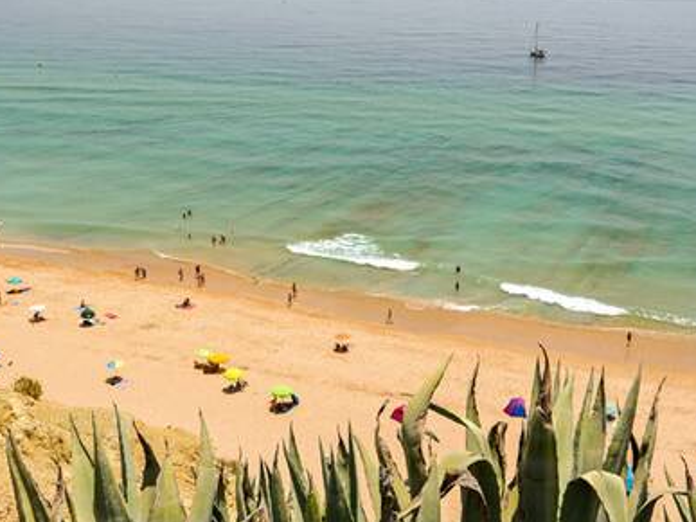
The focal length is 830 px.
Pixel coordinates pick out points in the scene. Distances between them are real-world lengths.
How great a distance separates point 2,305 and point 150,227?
9.19m

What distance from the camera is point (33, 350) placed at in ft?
68.2

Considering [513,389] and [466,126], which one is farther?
[466,126]

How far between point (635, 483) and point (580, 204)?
32615 millimetres

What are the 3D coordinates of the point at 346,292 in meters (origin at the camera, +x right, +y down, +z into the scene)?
(-0.04, 0.93, 25.62)

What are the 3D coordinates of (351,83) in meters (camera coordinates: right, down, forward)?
(0.29, -14.08, 65.22)

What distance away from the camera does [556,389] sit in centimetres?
335

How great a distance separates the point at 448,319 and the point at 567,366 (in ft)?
17.2

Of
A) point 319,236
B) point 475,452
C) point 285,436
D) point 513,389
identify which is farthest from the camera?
point 319,236

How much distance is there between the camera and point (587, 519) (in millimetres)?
2523

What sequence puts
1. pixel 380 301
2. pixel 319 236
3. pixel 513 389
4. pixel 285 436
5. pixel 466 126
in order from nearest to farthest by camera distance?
1. pixel 285 436
2. pixel 513 389
3. pixel 380 301
4. pixel 319 236
5. pixel 466 126

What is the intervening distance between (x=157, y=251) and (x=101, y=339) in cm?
859

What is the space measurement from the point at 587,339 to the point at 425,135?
85.6ft

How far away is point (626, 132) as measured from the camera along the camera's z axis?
48.1 m

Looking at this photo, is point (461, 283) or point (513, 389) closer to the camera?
point (513, 389)

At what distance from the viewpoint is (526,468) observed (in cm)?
249

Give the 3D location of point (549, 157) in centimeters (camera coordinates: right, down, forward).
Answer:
(1032, -529, 4184)

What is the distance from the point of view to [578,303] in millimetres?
24695

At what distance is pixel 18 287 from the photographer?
81.3 ft

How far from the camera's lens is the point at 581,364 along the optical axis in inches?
820

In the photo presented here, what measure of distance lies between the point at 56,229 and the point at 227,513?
29873 mm

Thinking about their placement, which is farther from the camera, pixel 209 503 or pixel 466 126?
pixel 466 126

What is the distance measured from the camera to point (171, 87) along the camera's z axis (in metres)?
62.9
